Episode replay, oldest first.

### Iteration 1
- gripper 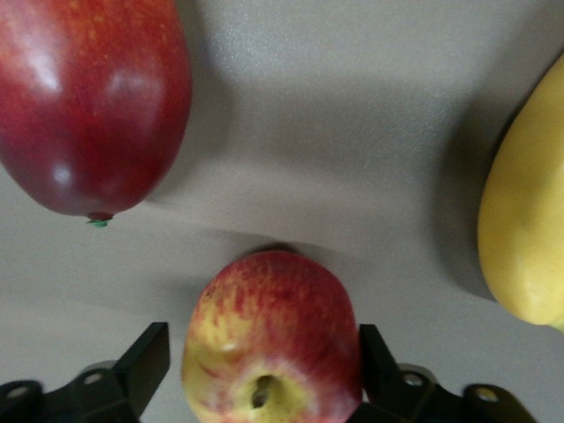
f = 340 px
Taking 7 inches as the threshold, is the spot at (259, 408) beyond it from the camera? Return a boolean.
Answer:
false
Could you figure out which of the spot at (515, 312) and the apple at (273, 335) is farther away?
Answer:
the spot at (515, 312)
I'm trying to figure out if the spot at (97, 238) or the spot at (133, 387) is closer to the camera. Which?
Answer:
the spot at (133, 387)

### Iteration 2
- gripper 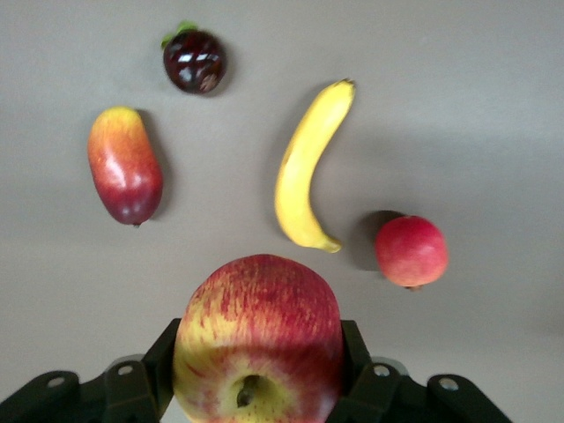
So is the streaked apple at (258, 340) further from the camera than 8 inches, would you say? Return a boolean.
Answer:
false
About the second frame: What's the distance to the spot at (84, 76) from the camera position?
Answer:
14.1 inches
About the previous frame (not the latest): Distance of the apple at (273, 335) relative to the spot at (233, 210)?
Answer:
2.6 inches
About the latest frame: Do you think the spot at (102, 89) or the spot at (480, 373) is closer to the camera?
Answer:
the spot at (102, 89)
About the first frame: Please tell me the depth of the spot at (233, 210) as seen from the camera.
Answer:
6.3 inches
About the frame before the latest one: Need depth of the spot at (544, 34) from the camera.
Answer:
5.2 inches
